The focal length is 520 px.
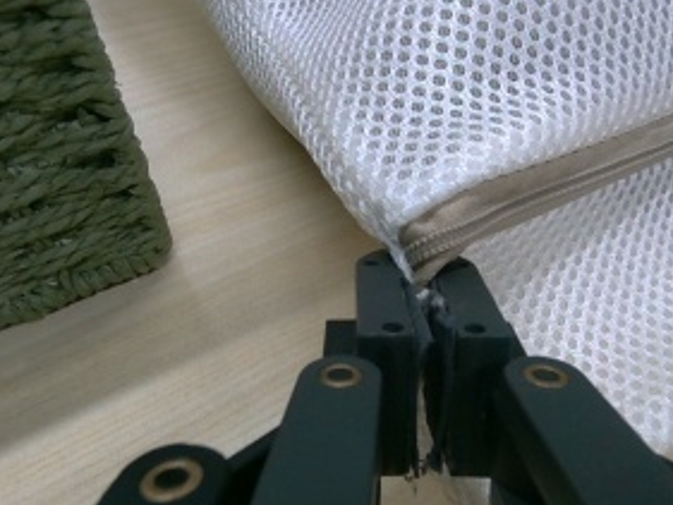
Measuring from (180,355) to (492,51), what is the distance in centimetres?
11.2

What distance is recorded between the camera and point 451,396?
0.078m

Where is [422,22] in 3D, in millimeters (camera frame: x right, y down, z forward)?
(20, -52, 117)

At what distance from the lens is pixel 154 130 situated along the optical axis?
0.210 meters

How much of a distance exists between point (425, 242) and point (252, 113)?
0.143 meters

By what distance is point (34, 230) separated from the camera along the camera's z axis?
132mm

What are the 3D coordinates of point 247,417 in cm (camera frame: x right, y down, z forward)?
(-2.3, 4.3, 13.5)

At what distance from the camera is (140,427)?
132mm

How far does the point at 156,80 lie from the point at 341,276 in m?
0.135

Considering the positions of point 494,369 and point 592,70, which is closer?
point 494,369

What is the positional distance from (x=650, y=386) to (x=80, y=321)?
0.146 m

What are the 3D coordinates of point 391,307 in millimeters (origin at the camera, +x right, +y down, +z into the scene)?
(9, 9, 85)

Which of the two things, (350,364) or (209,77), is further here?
(209,77)

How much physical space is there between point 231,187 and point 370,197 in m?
0.097

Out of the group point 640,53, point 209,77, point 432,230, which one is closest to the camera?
point 432,230

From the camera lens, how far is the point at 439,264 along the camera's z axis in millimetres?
101

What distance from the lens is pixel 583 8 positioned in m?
0.126

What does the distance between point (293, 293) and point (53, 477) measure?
0.250 ft

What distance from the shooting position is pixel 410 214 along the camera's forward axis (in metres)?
0.099

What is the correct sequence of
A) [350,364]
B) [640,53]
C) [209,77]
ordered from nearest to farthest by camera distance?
[350,364]
[640,53]
[209,77]

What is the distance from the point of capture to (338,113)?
0.394 ft

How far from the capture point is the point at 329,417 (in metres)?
0.063

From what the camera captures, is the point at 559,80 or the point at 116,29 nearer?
the point at 559,80
